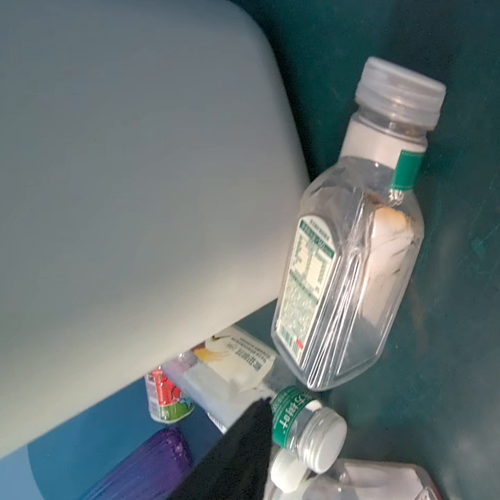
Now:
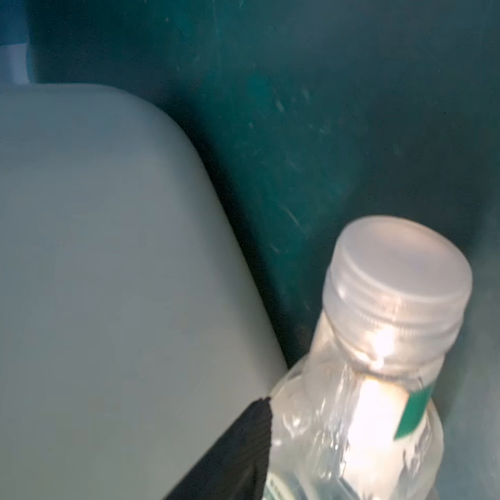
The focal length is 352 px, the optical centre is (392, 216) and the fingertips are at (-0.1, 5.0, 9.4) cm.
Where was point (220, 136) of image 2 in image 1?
[291, 39]
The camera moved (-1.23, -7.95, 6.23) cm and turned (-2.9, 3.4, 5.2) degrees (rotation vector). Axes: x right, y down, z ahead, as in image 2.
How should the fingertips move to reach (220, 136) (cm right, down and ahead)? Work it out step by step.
Match in image 1: (291, 39)
Lens distortion: small, but non-square pixels can throw off triangulation
Depth ~ 16.1 cm
Right of the camera ~ -7.8 cm
Down from the camera ~ -3.4 cm
From the fingertips = (right, down, depth) - fingertips = (-7.8, -3.4, 16.1) - (-0.1, 5.0, 9.4) = (-7.7, -8.4, 6.7) cm
Would closing now pinch that exact spot? no
